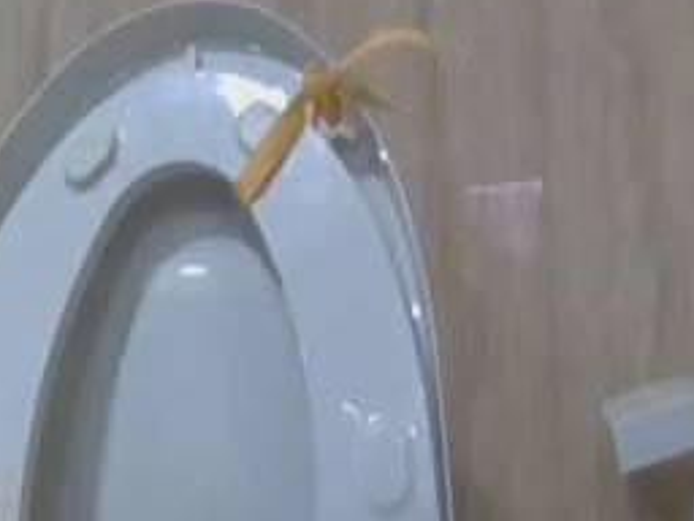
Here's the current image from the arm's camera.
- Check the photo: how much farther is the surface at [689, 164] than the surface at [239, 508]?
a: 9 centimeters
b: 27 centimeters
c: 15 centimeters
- b
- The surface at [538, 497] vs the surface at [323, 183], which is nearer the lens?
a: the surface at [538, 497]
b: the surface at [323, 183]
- b
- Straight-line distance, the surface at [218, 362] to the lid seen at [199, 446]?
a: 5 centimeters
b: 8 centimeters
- a
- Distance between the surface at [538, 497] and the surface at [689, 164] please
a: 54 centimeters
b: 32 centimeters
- b
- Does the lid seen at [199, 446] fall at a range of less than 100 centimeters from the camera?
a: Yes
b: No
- a
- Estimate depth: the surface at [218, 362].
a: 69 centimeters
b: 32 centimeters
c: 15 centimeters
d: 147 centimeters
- a
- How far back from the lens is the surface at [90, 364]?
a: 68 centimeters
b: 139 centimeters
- a
